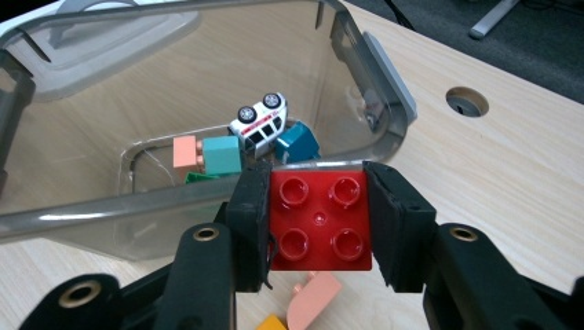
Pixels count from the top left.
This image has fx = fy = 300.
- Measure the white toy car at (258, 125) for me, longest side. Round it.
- Around 2 inches
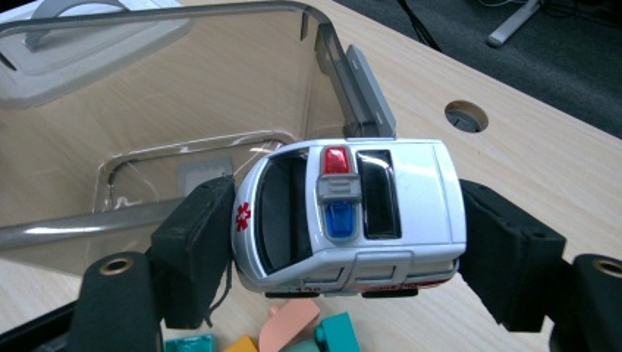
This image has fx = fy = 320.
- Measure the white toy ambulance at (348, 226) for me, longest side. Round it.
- Around 2 inches
